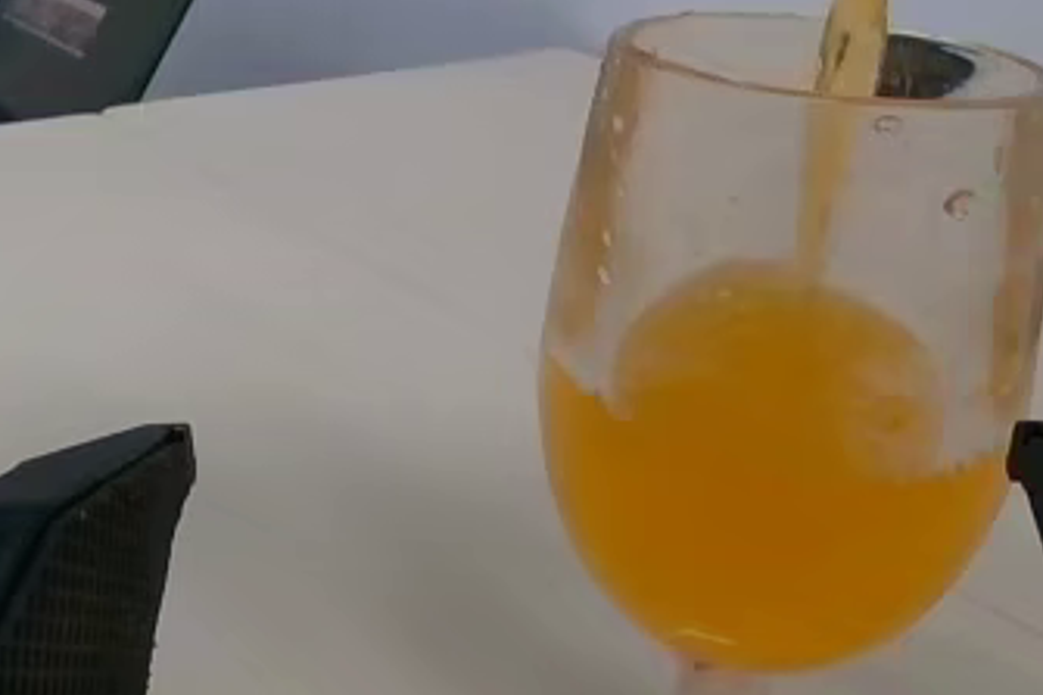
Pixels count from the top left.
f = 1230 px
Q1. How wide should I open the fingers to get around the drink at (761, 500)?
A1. 6.0 cm

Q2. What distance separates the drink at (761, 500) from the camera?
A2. 16.7 cm

